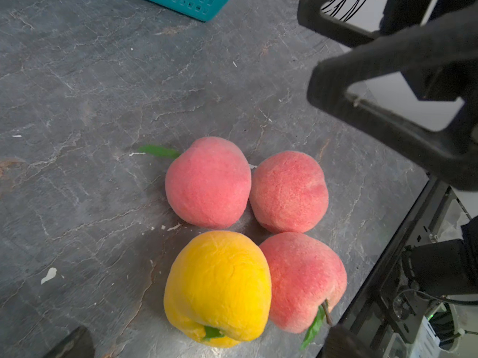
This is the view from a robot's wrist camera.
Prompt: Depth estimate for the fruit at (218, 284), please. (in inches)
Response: 5.7

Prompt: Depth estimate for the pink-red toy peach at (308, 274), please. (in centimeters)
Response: 18.2

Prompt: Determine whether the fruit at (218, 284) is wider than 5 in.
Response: no

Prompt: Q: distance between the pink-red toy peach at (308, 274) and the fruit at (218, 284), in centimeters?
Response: 7.8

